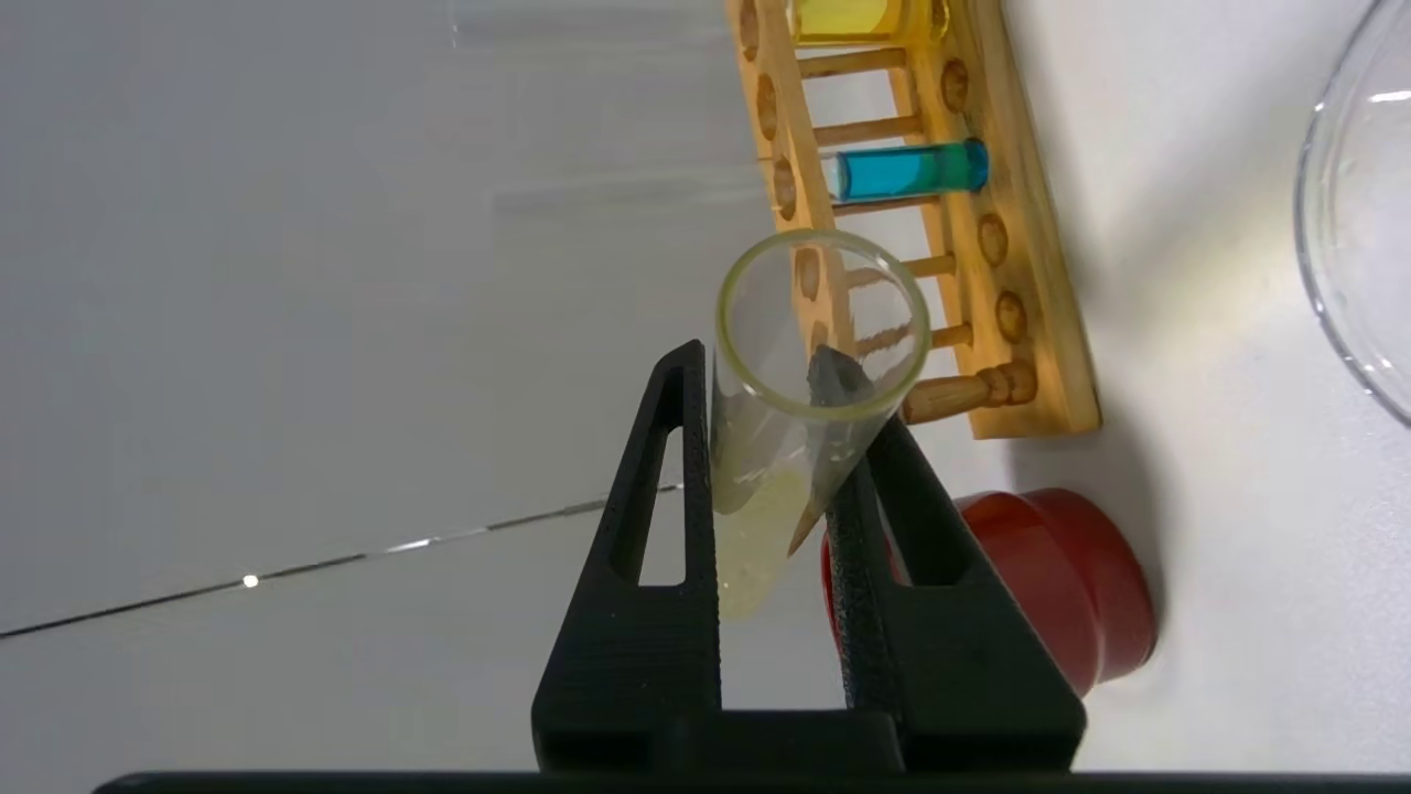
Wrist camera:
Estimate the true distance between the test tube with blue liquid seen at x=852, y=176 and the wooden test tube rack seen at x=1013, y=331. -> 83 millimeters.
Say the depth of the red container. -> 233 millimeters.
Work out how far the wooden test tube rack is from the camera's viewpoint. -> 261 millimeters.
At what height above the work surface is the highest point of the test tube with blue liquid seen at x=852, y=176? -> 71 millimeters.
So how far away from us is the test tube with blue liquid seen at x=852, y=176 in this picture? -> 246 millimeters.
